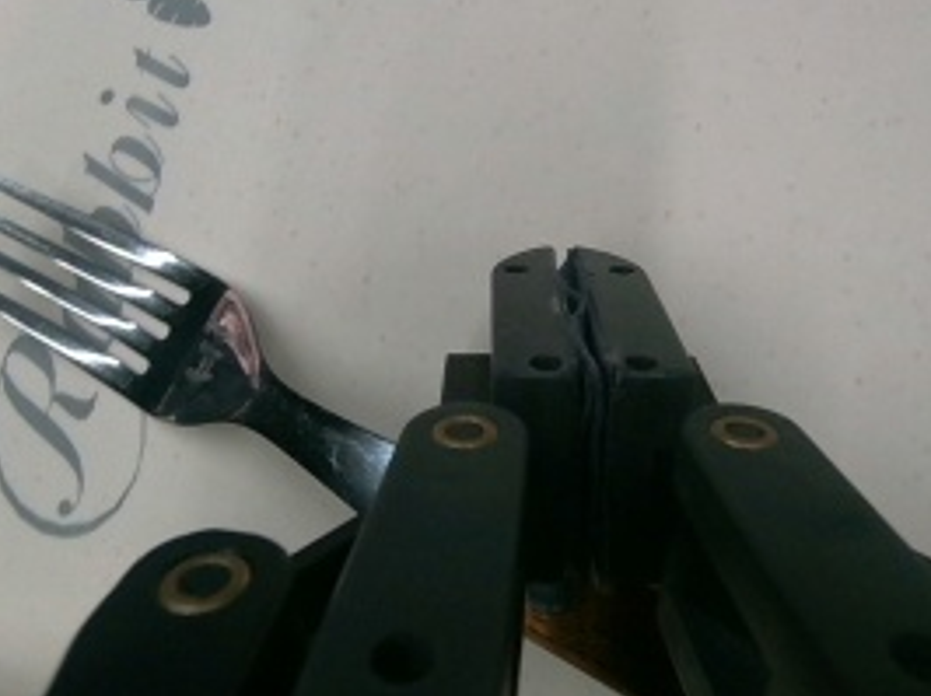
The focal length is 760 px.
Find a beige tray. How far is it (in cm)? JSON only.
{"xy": [901, 131], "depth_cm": 10.8}
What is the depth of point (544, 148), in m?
0.118
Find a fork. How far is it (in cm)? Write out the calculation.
Pixel: (197, 379)
Edge pixels: (125, 398), (205, 275)
Span in the image = √((205 - 125)² + (398 - 275)²) = 147 px
Physical span ≈ 2.4 cm
Distance from the camera = focal length × physical span / span in the image = 760 × 2.4 / 147 = 12.4 cm
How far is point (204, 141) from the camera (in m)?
0.131
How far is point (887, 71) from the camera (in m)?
0.110
